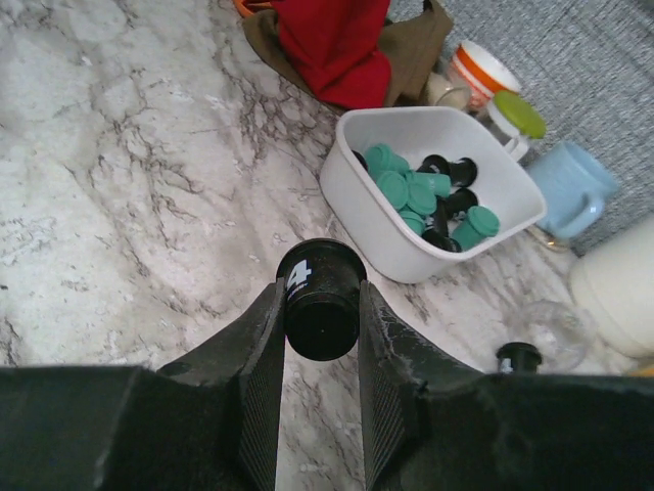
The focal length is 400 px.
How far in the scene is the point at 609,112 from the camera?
0.55 m

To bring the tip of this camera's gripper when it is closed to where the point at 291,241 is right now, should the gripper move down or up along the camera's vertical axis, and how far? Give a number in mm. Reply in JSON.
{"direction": "up", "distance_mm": 23}

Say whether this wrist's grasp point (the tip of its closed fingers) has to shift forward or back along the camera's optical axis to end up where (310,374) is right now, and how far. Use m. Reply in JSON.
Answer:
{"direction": "back", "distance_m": 0.078}

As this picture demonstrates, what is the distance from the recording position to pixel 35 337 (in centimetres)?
20.8

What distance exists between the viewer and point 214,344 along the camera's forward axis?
3.48 inches

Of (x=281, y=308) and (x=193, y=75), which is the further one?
(x=193, y=75)

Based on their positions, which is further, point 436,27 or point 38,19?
point 436,27

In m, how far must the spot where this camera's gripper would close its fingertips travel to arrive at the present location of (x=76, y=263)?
0.17

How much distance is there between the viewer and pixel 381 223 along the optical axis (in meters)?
0.31

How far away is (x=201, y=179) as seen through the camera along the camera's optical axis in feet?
1.04

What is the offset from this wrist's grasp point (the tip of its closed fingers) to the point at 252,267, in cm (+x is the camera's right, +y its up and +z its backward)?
(-5.0, 0.4, -14.6)

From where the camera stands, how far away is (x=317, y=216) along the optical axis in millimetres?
356

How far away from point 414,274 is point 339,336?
0.25 meters

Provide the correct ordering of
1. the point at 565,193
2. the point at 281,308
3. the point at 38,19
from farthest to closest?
the point at 565,193 > the point at 38,19 > the point at 281,308

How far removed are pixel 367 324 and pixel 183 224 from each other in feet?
0.72

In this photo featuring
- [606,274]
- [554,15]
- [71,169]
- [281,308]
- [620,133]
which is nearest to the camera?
[281,308]

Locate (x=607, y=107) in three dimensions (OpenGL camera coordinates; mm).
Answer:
(384, 193, -548)

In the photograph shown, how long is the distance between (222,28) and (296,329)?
1.527 feet

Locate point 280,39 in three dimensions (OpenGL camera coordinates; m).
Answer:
(-0.056, 0.239, -0.458)

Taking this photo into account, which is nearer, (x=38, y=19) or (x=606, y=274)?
(x=38, y=19)

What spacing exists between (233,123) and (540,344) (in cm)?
36.7

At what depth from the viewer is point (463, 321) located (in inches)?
14.35

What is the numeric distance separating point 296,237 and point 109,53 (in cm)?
23.5

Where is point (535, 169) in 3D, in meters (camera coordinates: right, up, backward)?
(0.266, 0.101, -0.512)

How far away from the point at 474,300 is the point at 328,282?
29.3cm

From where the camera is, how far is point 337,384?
39 mm

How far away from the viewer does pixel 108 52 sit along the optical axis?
351 millimetres
